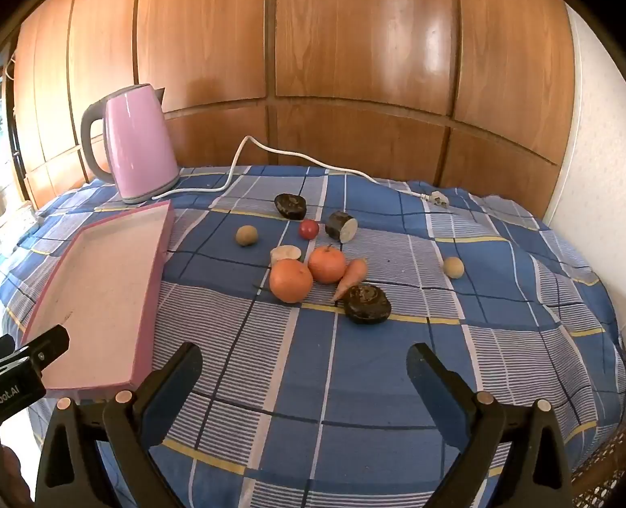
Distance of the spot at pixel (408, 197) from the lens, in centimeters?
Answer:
About 38.6 centimeters.
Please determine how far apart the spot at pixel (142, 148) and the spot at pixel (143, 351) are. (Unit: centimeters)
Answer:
40.5 centimeters
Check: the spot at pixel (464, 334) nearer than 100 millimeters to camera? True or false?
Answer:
False.
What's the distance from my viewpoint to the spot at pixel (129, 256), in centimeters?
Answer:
I'd say 27.1 centimeters.
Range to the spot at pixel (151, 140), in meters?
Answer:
Roughly 0.372 meters.
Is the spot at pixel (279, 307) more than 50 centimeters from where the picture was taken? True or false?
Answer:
False.
